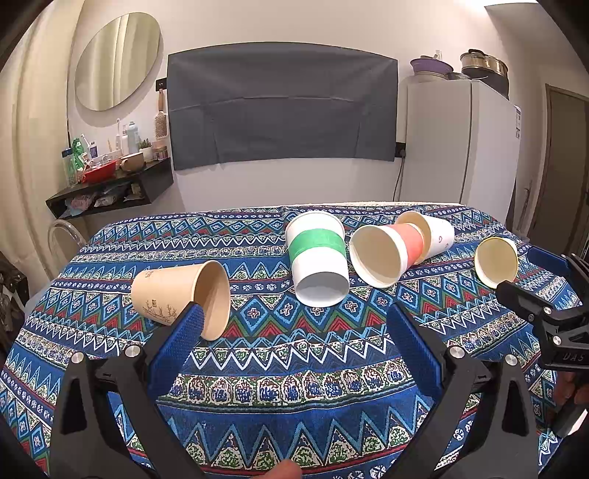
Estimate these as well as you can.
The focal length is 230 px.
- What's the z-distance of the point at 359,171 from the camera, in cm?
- 112.9 cm.
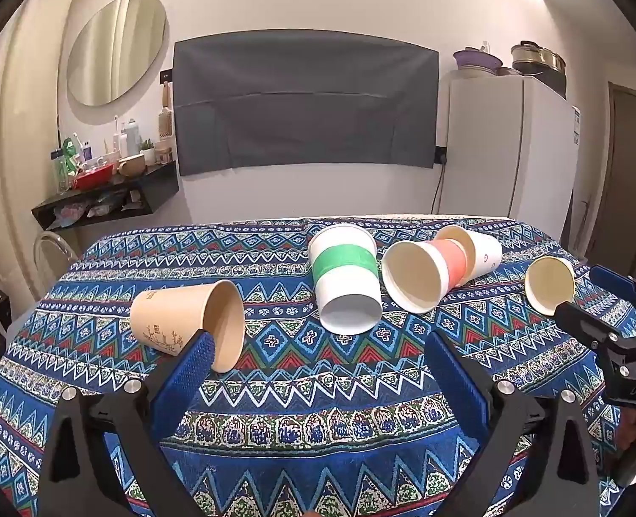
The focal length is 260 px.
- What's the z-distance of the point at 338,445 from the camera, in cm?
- 13.5 cm.
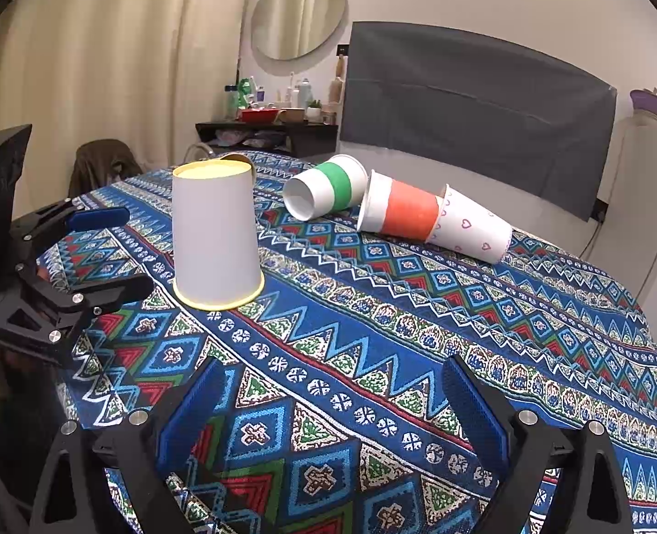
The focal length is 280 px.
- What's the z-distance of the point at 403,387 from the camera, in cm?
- 14.7 cm.
